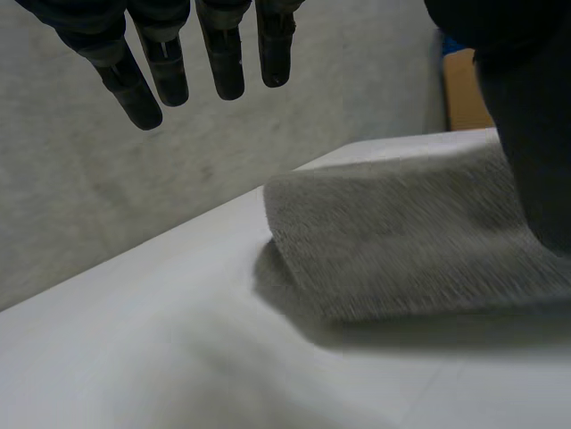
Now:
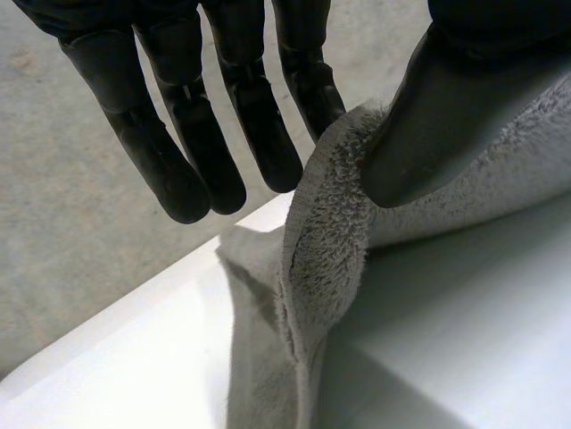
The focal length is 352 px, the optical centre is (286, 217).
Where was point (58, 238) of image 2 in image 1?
out of view
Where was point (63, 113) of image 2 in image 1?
out of view
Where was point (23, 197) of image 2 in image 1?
out of view
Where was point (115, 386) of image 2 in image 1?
out of view
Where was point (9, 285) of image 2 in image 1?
out of view
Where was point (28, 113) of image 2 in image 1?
out of view
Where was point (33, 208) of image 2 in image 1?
out of view
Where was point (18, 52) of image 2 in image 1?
out of view
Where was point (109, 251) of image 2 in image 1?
out of view
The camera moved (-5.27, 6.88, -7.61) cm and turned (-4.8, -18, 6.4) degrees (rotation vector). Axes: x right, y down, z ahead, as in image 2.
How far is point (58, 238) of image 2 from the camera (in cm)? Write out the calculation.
Same point in image 1: out of view, so can't triangulate
Depth by eye ~ 58.7 cm
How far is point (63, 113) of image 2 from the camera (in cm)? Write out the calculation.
Same point in image 1: out of view, so can't triangulate
Depth by eye ~ 57.4 cm
